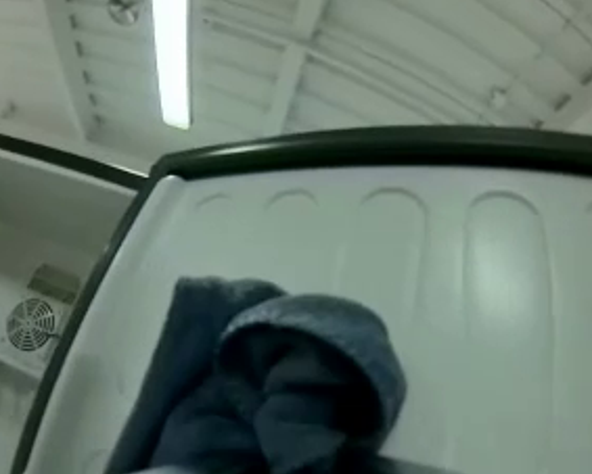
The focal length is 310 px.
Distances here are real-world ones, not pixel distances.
Q1. The spot at [304, 362] is how far from the spot at [316, 193]? Roughly is fine. Reply in plain English.
A1. Best guess: 126 millimetres.

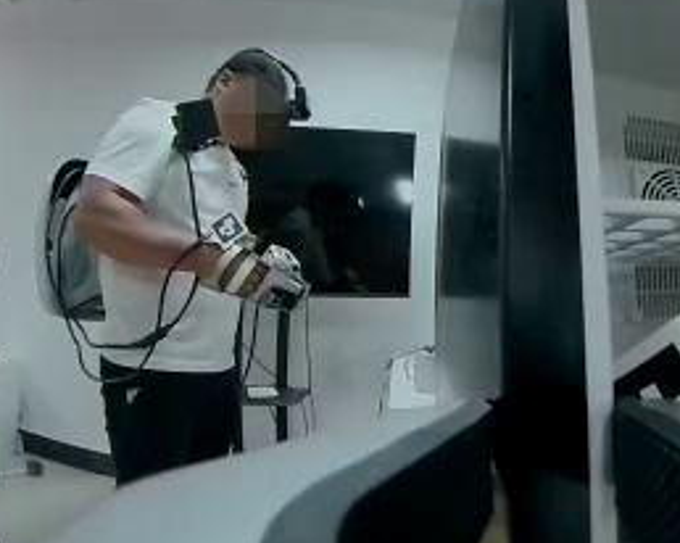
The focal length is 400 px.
Q2. The spot at [343, 85] is how far from the spot at [433, 96]? Roughly is fine. Reply in plain English.
A2. Best guess: 518 millimetres.

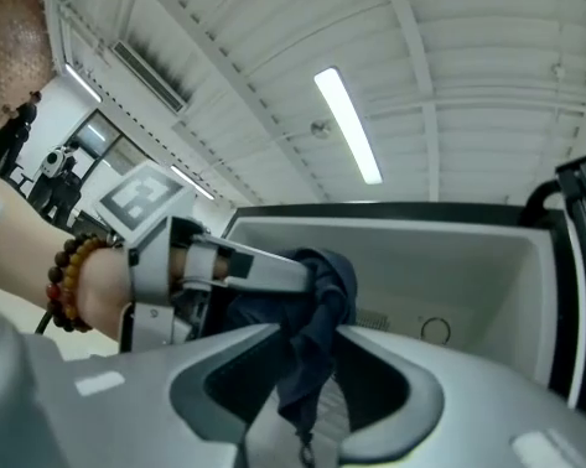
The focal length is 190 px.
Q3. The spot at [402, 103] is how far from the spot at [323, 172]? Roughly is fine. Reply in plain English.
A3. Best guess: 1476 millimetres.

